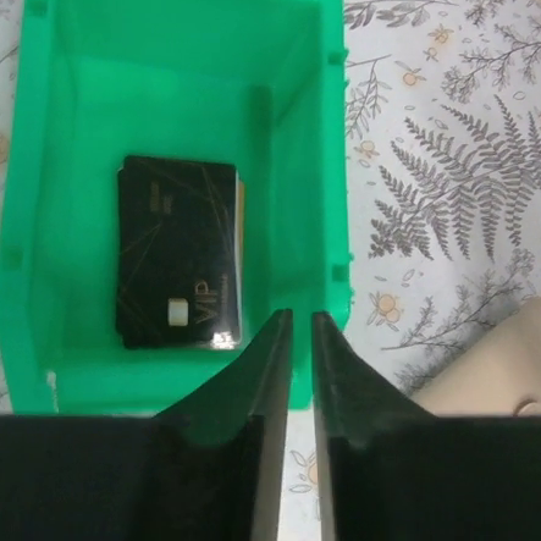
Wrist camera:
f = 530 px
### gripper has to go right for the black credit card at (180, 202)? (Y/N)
N

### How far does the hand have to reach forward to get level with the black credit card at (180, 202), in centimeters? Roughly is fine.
10cm

